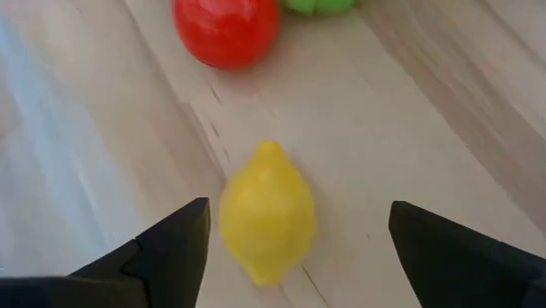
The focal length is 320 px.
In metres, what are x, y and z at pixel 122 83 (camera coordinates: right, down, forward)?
(-0.096, -0.045, 0.205)

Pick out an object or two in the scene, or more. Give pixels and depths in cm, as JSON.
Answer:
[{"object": "yellow lemon", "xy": [267, 213], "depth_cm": 14.1}]

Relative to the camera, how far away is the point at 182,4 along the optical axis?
0.157m

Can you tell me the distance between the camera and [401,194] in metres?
0.155

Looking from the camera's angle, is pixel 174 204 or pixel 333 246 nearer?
pixel 333 246

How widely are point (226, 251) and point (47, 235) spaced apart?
118mm

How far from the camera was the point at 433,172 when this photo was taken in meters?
0.153

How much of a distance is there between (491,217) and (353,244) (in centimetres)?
6.1

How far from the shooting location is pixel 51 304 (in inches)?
1.40

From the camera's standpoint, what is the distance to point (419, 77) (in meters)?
0.163

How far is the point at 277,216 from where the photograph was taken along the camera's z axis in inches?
5.56

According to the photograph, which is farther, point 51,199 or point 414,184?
point 51,199

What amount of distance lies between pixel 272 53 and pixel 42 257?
185mm

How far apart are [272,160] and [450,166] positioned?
8.3 cm

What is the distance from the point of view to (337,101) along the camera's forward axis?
0.559 ft

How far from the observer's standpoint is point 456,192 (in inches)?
5.89

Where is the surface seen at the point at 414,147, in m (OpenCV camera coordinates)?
(0.068, -0.003, 0.157)

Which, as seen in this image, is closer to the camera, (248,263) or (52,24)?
(248,263)
